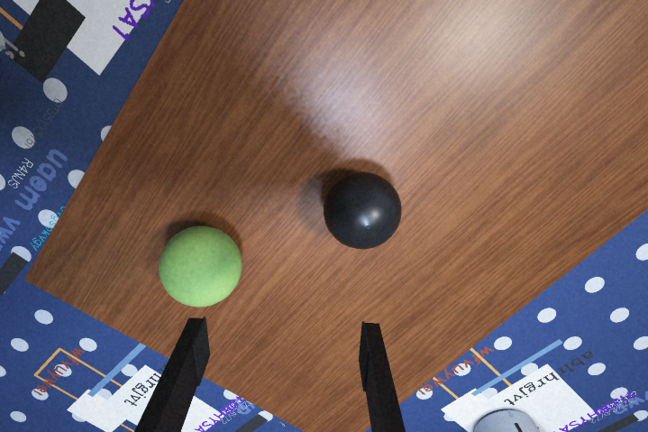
Estimate the gripper-frame move that brings the fingertips to the ball at 362,210.
=> 4.4 cm right; 1.4 cm up; 10.6 cm forward
Relative to the TCP, is the spot at 340,140 off to the right? Return a boolean.
=> true
Tell me how much farther the gripper must advance to line up with the ball at 200,266.
=> 10.1 cm
How much left-right adjustment before the fingers are lined up with the ball at 200,266?
=> 6.7 cm left
In the wrist-mounted camera's frame, is an up or a down shift needed to point at the spot at 368,420?
=> down
How far is the spot at 368,420 from me, looking through this camera?
=> 40.3 cm
Quick one: fingertip distance to the spot at 647,283?
=> 36.7 cm
how far left-right is the spot at 368,420 relative to the hand
=> 7.5 cm right
